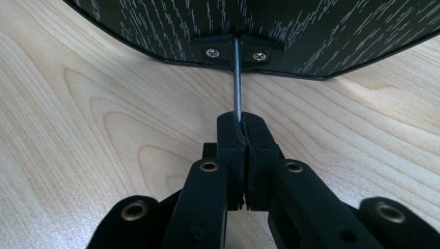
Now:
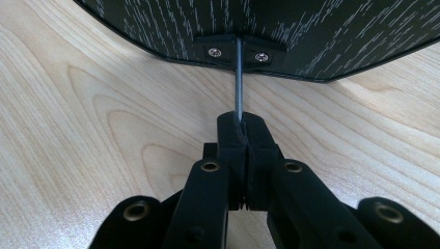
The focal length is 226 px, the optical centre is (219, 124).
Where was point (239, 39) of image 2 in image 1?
[236, 40]
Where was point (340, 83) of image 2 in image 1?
[337, 81]
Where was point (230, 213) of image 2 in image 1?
[229, 213]
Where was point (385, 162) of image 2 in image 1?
[382, 160]
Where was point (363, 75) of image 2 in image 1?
[359, 73]
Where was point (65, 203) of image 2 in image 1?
[62, 206]
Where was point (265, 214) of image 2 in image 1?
[262, 214]
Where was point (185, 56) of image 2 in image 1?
[183, 57]
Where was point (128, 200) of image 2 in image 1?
[125, 200]
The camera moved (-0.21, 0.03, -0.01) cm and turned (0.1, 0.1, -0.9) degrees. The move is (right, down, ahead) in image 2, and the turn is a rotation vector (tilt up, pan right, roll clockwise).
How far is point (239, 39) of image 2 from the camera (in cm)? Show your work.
Same point in image 1: (236, 40)
Lens distortion: small
With the camera's turn undone = (236, 40) rotated by (-0.1, -0.1, 0.9) degrees = (237, 41)
Shift in x = 237 − 239 = -2 px, too small to triangulate
Depth by eye ≈ 8.9 cm
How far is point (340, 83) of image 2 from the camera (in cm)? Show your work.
Same point in image 1: (337, 81)
Lens distortion: small
With the camera's turn undone = (337, 81) rotated by (-0.1, -0.1, 0.9) degrees = (337, 83)
Shift in x = 337 − 340 = -3 px, too small to triangulate
Depth by eye ≈ 13.6 cm
